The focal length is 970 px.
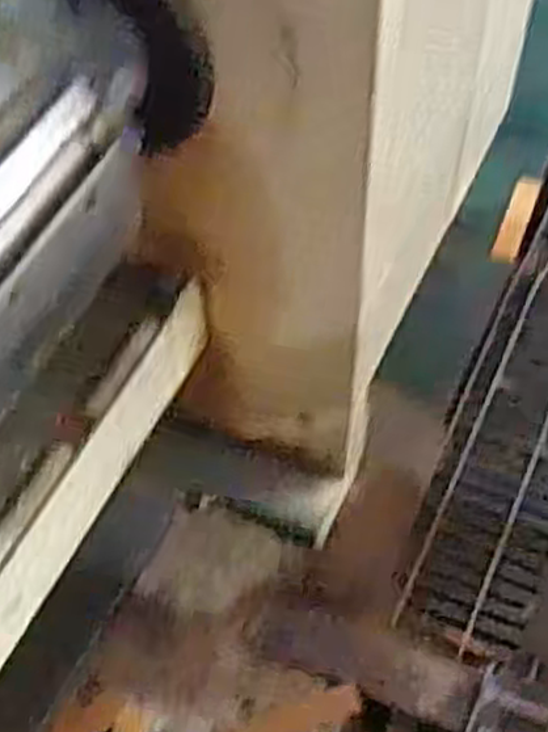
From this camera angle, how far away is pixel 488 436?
4.603ft

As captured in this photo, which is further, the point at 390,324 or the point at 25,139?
the point at 390,324

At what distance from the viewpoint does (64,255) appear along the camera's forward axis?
2.252 ft

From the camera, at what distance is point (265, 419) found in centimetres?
115.7

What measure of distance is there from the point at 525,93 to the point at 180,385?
1027 millimetres

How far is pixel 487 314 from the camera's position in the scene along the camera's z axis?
1530 mm

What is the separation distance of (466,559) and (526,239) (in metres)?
0.607

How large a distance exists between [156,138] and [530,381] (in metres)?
0.810

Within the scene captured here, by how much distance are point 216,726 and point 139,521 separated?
27.4 cm

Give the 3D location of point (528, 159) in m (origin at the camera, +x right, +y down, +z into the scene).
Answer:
(0.449, -0.361, 1.719)

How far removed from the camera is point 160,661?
1.200m

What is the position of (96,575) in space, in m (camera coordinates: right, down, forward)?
(-0.223, 0.263, 1.215)

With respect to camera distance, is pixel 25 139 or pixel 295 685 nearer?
pixel 25 139

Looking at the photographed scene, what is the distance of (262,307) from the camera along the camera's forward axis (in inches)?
41.47

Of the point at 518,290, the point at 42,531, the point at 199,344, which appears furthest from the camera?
the point at 518,290

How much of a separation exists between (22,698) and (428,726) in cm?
50.3

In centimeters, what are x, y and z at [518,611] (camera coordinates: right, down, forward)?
(32.5, 32.6, 124.5)

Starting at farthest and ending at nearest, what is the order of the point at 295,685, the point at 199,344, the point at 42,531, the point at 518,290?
1. the point at 518,290
2. the point at 295,685
3. the point at 199,344
4. the point at 42,531

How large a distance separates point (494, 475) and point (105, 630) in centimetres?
58.2

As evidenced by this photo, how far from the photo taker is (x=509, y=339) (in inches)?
58.98

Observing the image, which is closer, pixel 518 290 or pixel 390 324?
pixel 390 324

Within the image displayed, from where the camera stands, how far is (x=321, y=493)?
4.060 ft

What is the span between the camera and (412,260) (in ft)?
3.833
